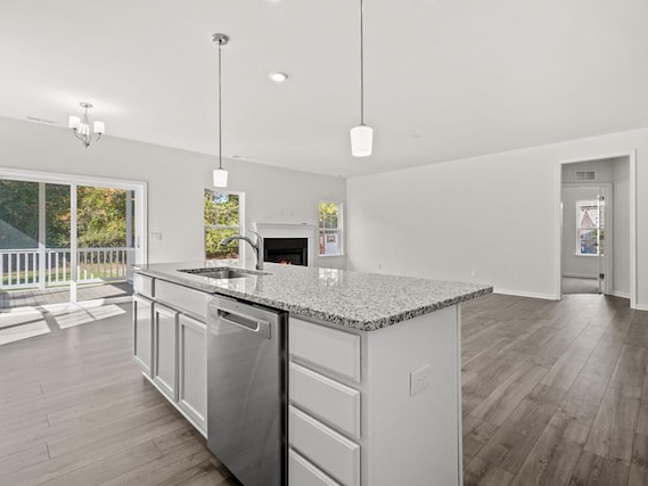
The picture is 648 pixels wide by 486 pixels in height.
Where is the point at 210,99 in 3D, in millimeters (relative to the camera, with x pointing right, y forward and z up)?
(-1241, 3887, 1575)

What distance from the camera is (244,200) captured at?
23.2ft

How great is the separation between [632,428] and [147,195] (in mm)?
6249

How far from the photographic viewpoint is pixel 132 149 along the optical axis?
5.64 metres

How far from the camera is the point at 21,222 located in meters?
4.88

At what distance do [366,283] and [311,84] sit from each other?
2568mm

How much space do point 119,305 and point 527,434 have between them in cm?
554

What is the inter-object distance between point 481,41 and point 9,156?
5.68 metres

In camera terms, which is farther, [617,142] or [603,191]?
[603,191]

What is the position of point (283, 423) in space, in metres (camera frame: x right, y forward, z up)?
(-0.14, 1.24, -0.64)

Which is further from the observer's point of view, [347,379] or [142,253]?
[142,253]

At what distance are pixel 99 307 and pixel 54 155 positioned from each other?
87.9 inches

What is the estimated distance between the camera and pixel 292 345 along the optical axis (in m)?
1.21

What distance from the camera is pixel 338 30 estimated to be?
2535 millimetres

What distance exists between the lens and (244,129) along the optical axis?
499 cm

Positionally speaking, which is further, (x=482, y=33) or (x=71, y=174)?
(x=71, y=174)

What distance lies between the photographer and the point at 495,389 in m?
2.36

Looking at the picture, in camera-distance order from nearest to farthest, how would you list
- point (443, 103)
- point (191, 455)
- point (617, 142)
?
point (191, 455), point (443, 103), point (617, 142)

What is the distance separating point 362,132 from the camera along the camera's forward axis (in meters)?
2.00

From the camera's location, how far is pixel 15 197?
15.9ft

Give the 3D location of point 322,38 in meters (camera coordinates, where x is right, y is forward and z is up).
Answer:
(0.00, 2.64, 1.55)

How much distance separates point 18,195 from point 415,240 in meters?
6.70

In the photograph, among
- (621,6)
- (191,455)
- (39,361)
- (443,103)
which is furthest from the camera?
(443,103)
